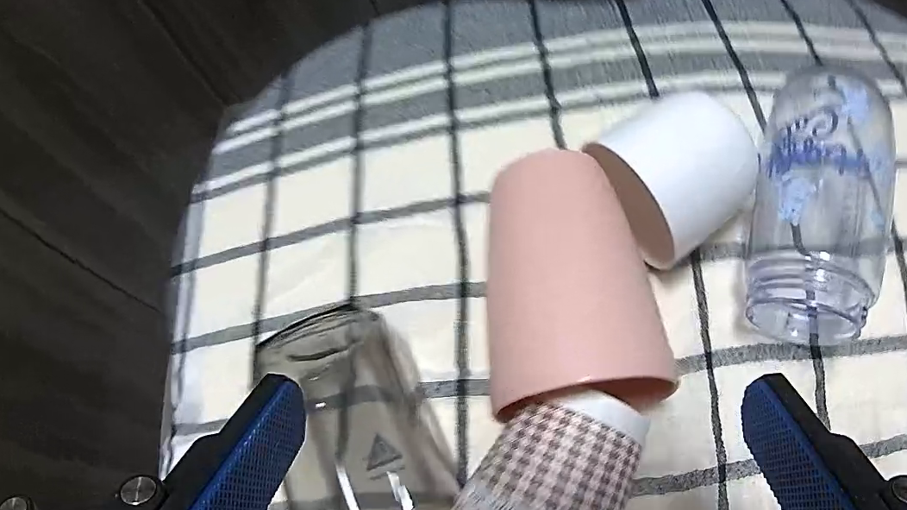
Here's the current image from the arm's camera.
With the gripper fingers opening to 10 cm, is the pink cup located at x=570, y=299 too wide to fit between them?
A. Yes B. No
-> B. No
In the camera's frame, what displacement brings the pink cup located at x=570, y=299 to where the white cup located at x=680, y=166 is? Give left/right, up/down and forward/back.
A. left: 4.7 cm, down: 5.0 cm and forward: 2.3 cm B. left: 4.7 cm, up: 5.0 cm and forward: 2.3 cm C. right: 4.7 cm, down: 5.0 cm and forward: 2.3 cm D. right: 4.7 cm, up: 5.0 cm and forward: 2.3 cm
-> D. right: 4.7 cm, up: 5.0 cm and forward: 2.3 cm
